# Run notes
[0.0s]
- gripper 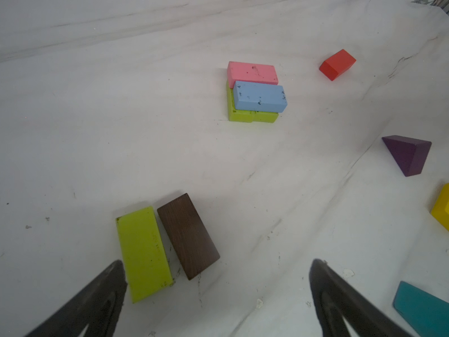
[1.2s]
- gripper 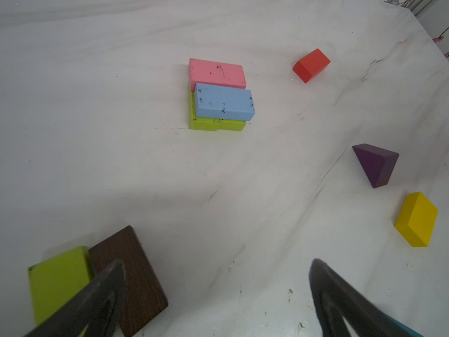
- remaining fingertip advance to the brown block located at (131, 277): 2 cm.
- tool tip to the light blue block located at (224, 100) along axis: 14 cm.
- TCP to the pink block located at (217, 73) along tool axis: 16 cm.
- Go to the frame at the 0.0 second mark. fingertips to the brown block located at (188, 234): 7 cm.
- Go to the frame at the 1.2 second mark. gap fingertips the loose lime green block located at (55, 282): 11 cm.
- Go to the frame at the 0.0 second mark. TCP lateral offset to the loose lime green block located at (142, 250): Left 6 cm.
